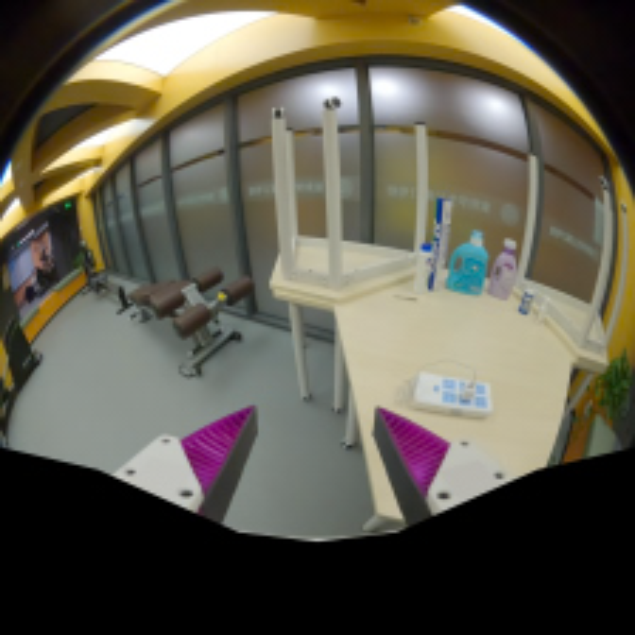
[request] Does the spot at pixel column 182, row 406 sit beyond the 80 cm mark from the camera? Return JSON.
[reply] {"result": true}
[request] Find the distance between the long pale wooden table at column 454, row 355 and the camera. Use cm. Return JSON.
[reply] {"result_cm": 64.0}
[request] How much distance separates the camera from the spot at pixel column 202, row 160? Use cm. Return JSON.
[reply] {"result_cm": 154.9}
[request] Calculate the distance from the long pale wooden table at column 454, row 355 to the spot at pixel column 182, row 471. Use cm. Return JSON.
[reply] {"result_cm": 73.0}
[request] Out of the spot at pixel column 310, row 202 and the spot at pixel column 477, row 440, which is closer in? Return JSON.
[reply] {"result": "spot at pixel column 477, row 440"}
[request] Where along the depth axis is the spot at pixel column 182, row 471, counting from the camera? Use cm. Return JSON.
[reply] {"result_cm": 7.0}
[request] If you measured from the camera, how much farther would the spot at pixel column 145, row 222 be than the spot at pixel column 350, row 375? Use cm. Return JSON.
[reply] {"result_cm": 165.8}
